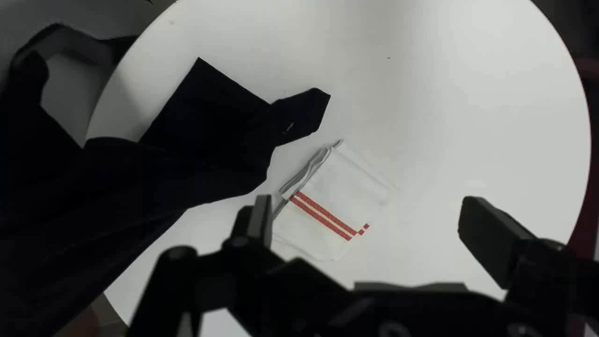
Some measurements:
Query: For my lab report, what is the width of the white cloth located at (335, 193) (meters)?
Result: ~0.189 meters.
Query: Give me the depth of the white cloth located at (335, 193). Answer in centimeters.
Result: ~56.2 centimeters.
